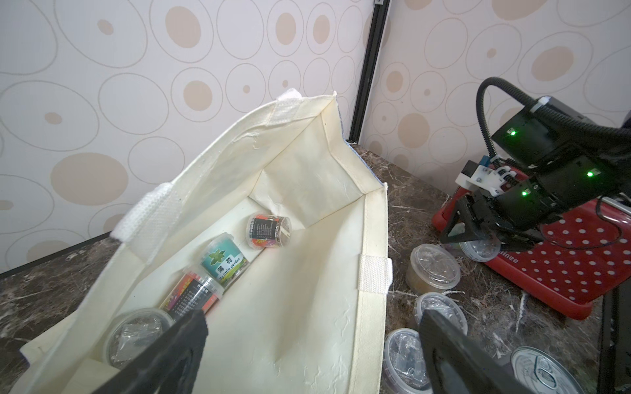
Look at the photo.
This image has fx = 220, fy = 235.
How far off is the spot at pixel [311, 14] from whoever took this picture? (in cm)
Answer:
The depth is 54.1 cm.
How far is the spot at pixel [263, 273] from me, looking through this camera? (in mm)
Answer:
It's roughly 391 mm from the lens.
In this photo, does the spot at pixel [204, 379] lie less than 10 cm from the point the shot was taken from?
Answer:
no
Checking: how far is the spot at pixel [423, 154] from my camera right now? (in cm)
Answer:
Depth: 71.5 cm.
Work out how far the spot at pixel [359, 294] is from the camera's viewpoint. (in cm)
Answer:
Close to 25.2 cm.
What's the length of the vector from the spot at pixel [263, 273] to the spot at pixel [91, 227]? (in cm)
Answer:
About 37.8 cm apart.
